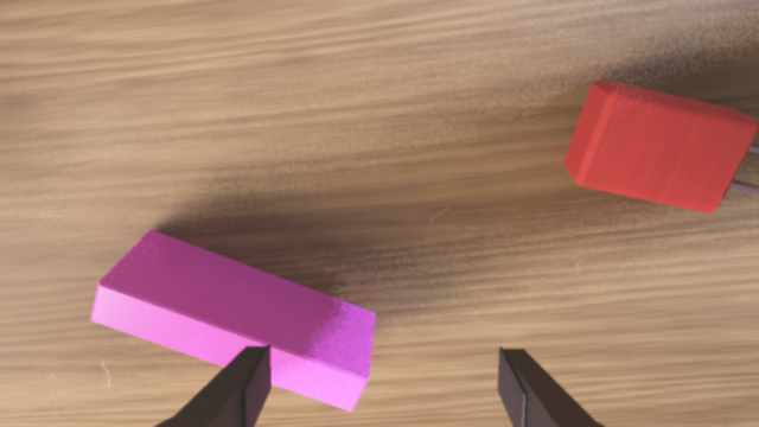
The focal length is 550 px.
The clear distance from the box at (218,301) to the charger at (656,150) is 0.091 meters.
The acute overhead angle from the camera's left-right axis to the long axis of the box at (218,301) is 22°.
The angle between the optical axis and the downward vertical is 24°.
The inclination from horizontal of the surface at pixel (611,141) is 0°.
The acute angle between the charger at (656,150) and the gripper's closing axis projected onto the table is 12°.
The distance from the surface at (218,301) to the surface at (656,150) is 0.150 meters.
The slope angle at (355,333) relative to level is 90°.
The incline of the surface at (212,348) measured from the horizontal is 0°.
